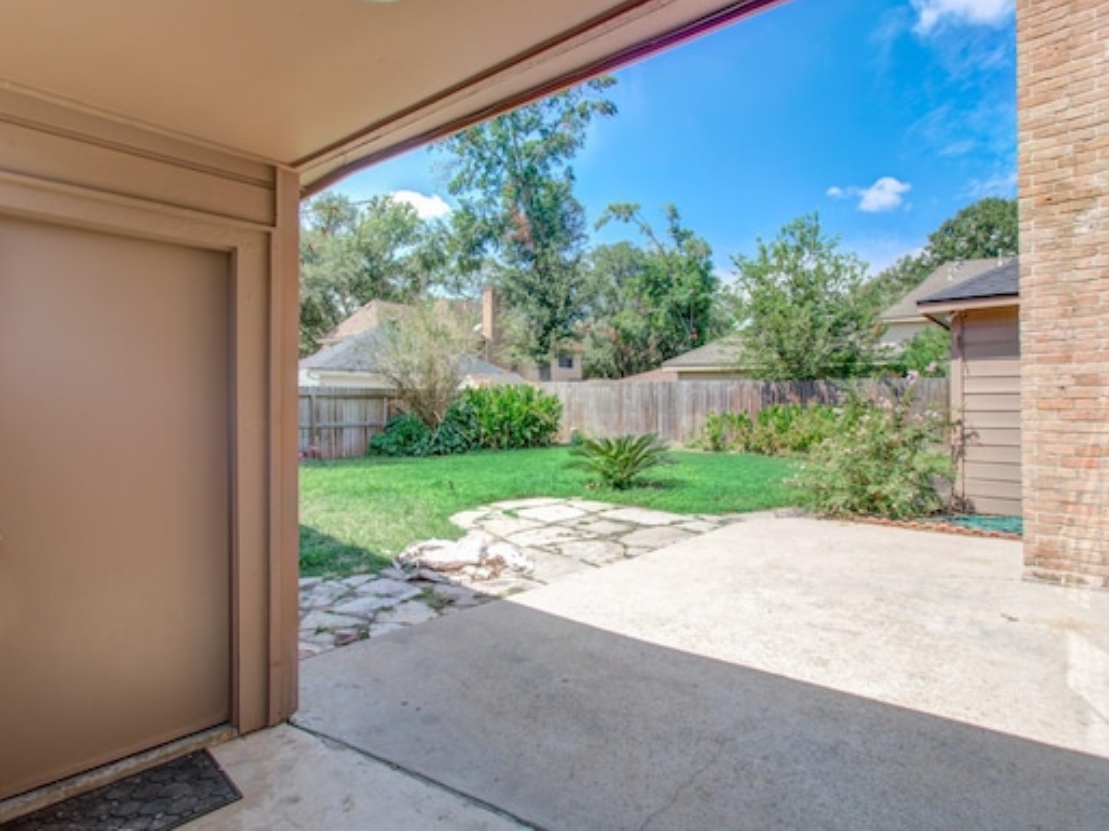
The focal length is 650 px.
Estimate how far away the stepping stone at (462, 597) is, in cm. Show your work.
Opposite edges: (432, 597), (488, 599)
Physical size ≈ 37.8 cm
Size in pixels = sqrt((488 - 432)^2 + (599 - 597)^2) = 56 px
Distance from the camera = focal length * physical size / size in pixels = 650 * 37.8 / 56 = 438.7 cm
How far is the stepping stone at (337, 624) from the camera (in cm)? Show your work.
Opposite edges: (299, 623), (366, 623)
Physical size ≈ 39.2 cm
Size in pixels = 366 - 299 = 67 px
Distance from the camera = focal length * physical size / size in pixels = 650 * 39.2 / 67 = 380.3 cm
